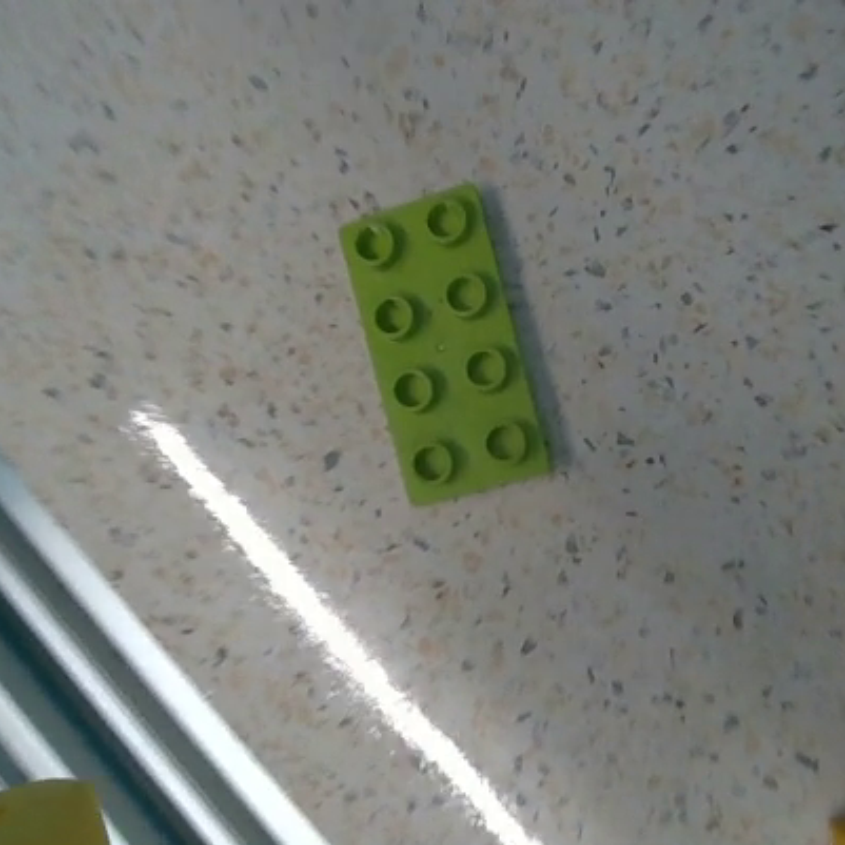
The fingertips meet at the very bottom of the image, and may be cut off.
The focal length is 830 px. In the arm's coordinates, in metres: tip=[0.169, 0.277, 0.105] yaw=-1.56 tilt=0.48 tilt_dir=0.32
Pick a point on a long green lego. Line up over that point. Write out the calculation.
Long green lego: pixel (462, 422)
Spot straight below the gripper: (543, 669)
Error right in the picture: about -0.015 m
Error up in the picture: about 0.054 m
Picture right, in the arm's axes = (cos(yaw), sin(yaw)) = (cos(-1.56), sin(-1.56)) = (0.011, -1.000)
Picture up, in the arm's axes = (-sin(yaw), cos(yaw)) = (1.000, 0.011)
Move = error right * picture right + error up * picture up = -0.015 * (0.011, -1.000) + 0.054 * (1.000, 0.011) = (0.054, 0.016) m
Goal = tip + move = (0.169, 0.277) + (0.054, 0.016) = (0.223, 0.293) m
Distance to move = sqrt(0.054^2 + 0.016^2) = 0.056 m
Lined up before the move (within 0.02 m)? 0.056 >= 0.02, so no
